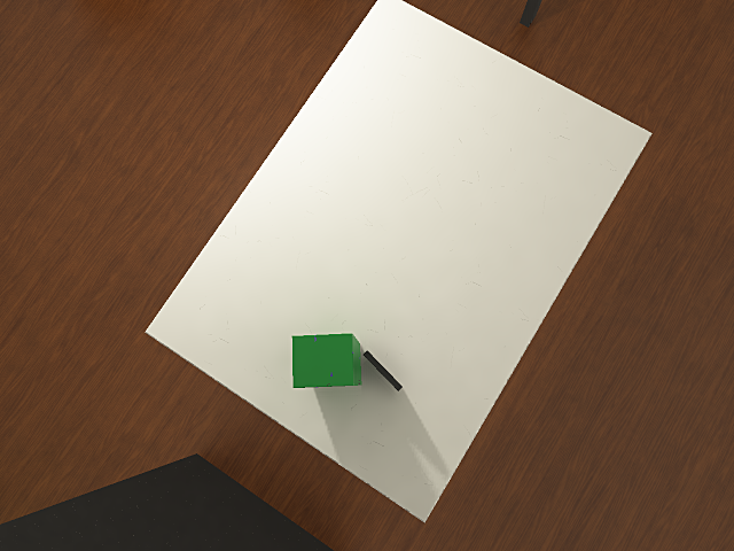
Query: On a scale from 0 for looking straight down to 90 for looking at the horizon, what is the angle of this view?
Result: 11°.
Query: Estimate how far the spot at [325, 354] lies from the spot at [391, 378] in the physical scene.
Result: 16 cm.
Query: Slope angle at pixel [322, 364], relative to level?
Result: 0°.
